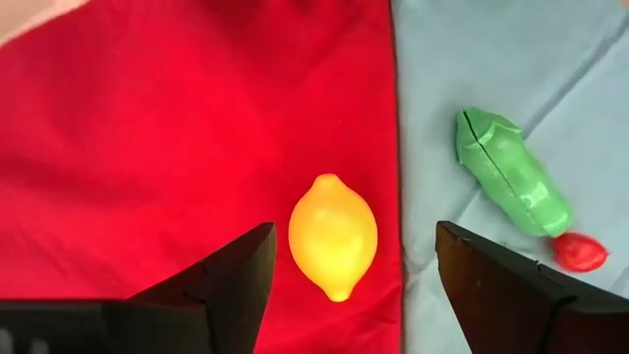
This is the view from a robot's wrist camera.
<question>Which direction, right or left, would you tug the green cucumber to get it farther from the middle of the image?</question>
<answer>Right</answer>
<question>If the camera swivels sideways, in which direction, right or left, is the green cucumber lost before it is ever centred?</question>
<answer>Left</answer>
